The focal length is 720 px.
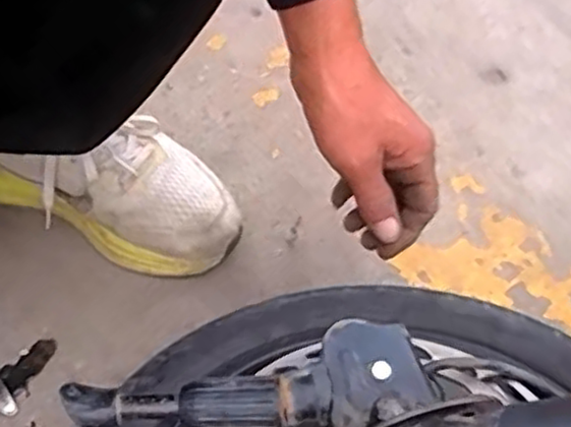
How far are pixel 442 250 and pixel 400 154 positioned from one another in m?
0.17

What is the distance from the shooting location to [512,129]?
694 millimetres

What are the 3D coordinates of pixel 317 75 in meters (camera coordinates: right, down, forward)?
(0.018, -0.082, 0.436)

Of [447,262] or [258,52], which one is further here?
[258,52]

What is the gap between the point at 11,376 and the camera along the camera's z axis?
499 millimetres

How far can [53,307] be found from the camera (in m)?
0.54

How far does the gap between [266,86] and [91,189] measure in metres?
0.24

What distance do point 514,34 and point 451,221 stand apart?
10.54 inches

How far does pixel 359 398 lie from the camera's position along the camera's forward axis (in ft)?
1.07

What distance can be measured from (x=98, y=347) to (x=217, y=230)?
12.3 cm

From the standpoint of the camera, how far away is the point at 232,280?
56.9 cm

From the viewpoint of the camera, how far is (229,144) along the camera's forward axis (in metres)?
0.66

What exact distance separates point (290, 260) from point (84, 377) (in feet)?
0.60

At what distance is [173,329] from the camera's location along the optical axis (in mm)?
541

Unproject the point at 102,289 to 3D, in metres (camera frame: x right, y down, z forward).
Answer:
(-0.143, 0.059, 0.552)

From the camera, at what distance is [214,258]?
0.55 metres

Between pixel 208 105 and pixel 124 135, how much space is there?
0.15m

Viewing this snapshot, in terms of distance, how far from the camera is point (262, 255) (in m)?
0.58

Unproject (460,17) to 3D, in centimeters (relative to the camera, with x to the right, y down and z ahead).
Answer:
(18.4, -20.7, 78.6)
